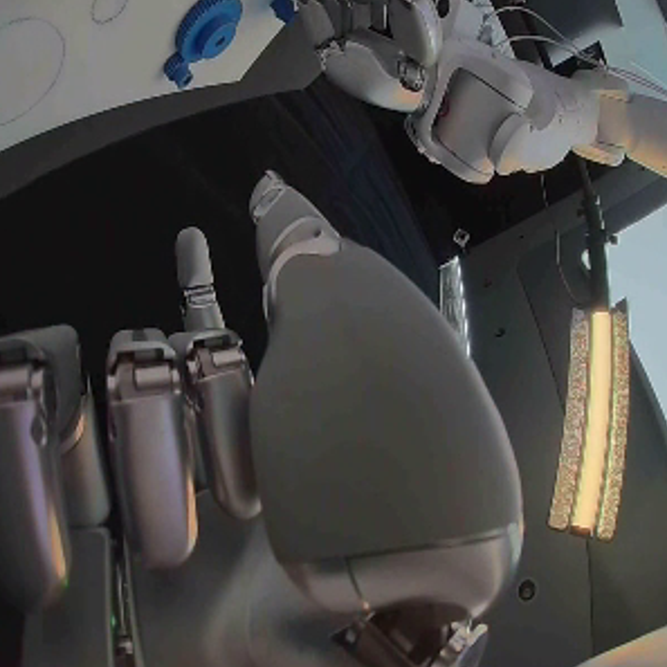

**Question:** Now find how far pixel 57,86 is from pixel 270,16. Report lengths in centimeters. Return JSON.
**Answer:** {"result_cm": 23.3}

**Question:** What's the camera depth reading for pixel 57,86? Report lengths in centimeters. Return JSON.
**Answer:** {"result_cm": 10.7}

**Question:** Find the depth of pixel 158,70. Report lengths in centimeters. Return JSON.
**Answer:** {"result_cm": 18.5}

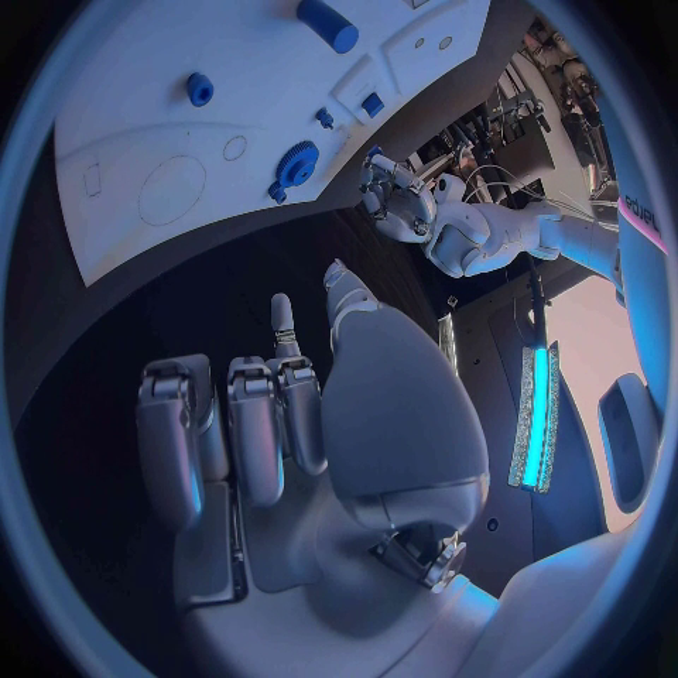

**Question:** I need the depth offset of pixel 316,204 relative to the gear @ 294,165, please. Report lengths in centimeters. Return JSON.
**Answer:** {"result_cm": 21.4}

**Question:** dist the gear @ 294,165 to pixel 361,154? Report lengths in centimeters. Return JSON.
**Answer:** {"result_cm": 21.6}

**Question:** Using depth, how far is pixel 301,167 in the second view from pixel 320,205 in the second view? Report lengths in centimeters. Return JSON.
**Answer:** {"result_cm": 25.9}

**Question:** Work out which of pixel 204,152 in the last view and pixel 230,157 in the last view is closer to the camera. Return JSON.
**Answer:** {"result": "pixel 204,152 in the last view"}

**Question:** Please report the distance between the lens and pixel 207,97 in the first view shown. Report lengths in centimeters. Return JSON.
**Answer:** {"result_cm": 32.4}

